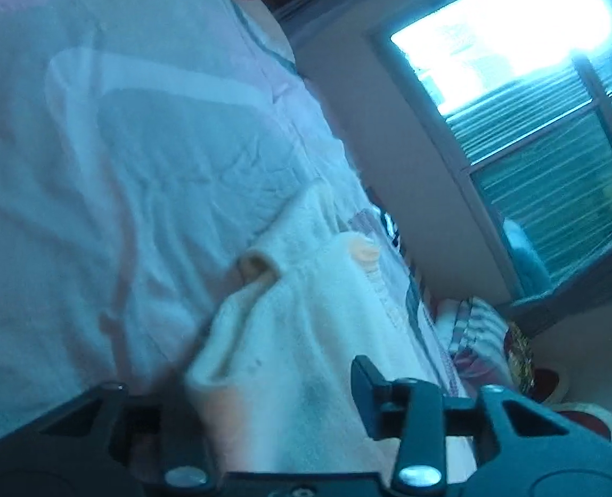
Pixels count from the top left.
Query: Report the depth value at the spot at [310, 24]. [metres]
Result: The camera is 1.67m from the spot at [310, 24].
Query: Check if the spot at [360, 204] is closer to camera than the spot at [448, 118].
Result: yes
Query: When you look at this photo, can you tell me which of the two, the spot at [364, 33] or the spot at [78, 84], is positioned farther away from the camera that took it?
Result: The spot at [364, 33] is more distant.
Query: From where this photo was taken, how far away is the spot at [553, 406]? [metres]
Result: It's roughly 1.50m from the lens.
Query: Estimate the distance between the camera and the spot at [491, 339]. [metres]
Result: Roughly 1.46m from the viewpoint.
